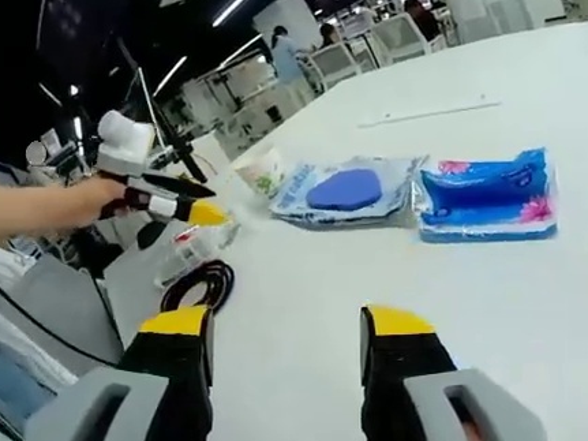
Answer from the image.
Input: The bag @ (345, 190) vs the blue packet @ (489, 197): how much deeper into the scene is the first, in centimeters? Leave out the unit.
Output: 14.4
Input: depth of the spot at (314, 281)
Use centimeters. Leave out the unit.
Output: 27.2
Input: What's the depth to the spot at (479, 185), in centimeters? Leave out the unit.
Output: 21.4
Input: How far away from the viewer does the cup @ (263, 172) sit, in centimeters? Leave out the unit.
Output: 41.8
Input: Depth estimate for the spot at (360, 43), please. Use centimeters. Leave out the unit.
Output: 315.4
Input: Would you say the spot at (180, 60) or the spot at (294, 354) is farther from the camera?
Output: spot at (180, 60)
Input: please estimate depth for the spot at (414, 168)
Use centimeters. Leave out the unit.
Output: 30.1
